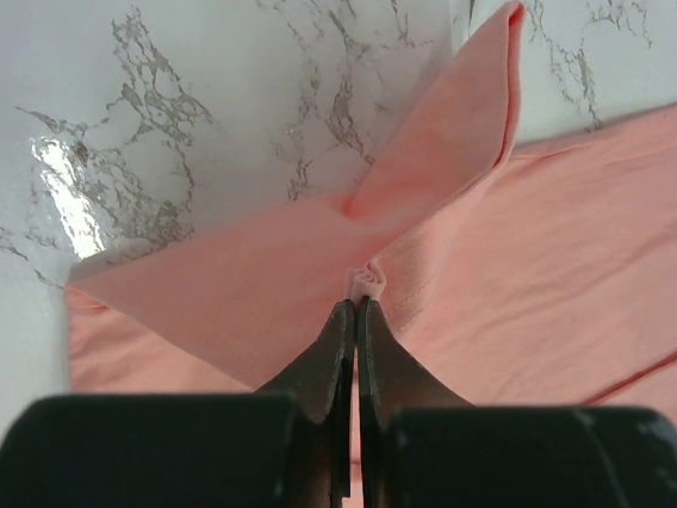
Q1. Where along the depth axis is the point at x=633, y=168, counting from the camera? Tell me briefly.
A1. Roughly 29.9 centimeters.

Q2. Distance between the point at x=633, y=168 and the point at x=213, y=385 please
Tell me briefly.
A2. That's roughly 29.4 centimeters.

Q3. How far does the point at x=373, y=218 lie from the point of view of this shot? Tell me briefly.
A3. 23.0 centimeters.

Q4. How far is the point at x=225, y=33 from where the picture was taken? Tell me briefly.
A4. Roughly 18.9 centimeters.

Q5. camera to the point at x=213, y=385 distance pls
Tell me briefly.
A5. 24.4 centimeters.

